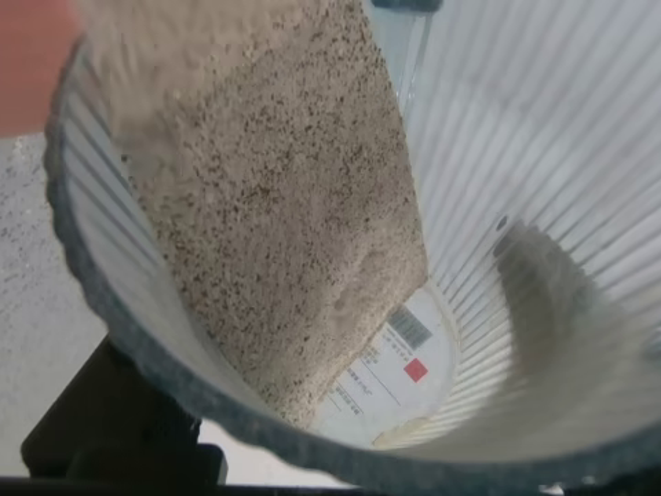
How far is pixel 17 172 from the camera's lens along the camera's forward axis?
210mm

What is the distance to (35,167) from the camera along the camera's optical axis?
0.713 feet

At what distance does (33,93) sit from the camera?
102 millimetres

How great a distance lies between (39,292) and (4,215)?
0.10 m

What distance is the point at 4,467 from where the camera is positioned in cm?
54.2

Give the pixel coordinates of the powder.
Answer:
(276, 207)

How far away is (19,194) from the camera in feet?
0.73

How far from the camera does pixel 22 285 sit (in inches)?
11.12

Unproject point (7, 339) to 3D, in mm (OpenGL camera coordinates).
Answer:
(-233, -66, -317)

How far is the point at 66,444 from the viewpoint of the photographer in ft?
0.21

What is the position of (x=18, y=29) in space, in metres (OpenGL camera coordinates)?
(-0.074, 0.052, -0.105)

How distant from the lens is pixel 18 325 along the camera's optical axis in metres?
0.32

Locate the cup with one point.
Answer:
(579, 207)
